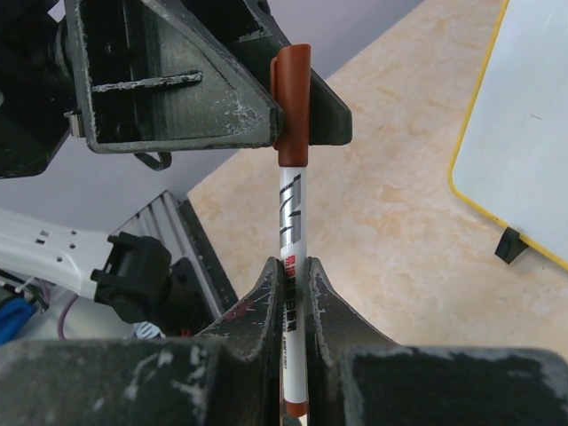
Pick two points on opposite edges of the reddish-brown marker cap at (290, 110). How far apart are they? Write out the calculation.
Physical span: about 4.0 cm
Endpoints: (290, 45), (290, 166)
Span in pixels = 166 - 45 = 121 px
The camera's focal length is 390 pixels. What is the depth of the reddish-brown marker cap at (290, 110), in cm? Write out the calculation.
Distance from the camera = focal length * physical span / span in pixels = 390 * 4.0 / 121 = 12.9 cm
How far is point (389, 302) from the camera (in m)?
0.413
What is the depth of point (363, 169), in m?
0.547
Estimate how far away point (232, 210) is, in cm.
62.8
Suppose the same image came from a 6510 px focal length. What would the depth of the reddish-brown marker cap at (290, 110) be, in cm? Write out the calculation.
Distance from the camera = focal length * physical span / span in pixels = 6510 * 4.0 / 121 = 215.2 cm
